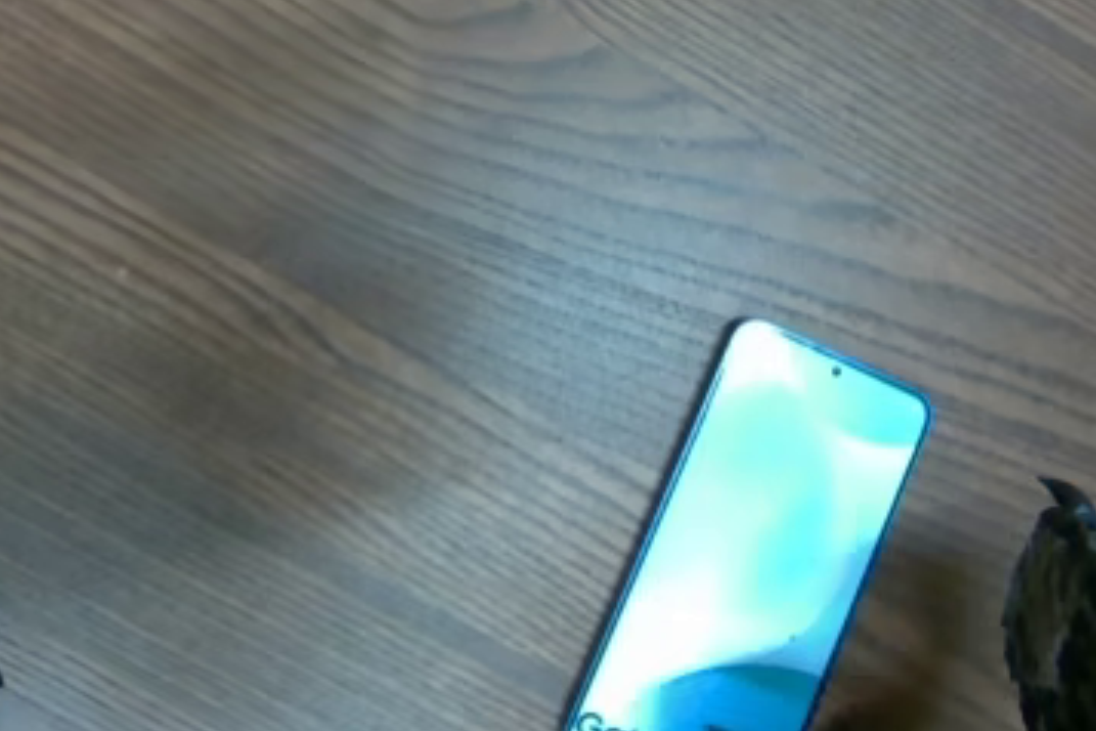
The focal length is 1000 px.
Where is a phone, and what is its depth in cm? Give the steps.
Position in the image: (808, 434)
Endpoints: (646, 533), (850, 620)
Size in pixels = √((850 - 646)² + (620 - 533)²) = 222 px
Real size ≈ 7.6 cm
Distance from the camera = focal length × real size / size in pixels = 1000 × 7.6 / 222 = 34.2 cm
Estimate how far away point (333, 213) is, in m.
0.33
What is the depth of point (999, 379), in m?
0.35
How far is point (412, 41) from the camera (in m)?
0.34
